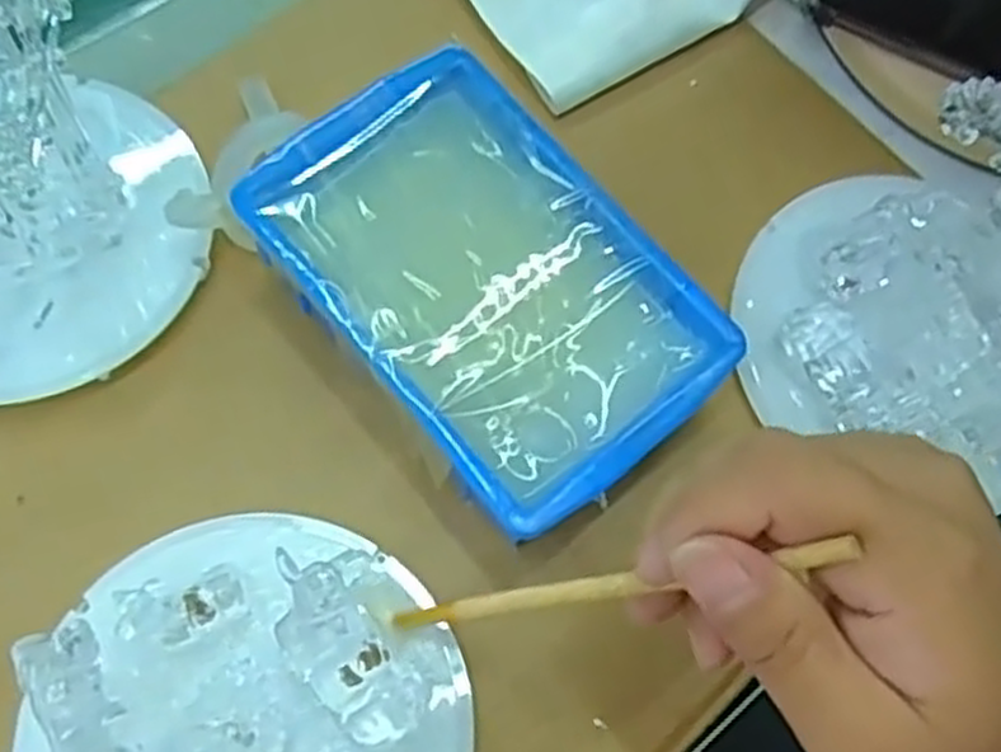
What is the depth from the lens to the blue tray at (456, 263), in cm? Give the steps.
Edges: (335, 107), (642, 459)
True size parallel to the image plane ≈ 15.2 cm
Size in the image = √((642 - 335)² + (459 - 107)²) = 467 px
Focal length ≈ 990 px
Depth = focal length · true size / size in the image = 990 · 15.2 / 467 = 32.2 cm
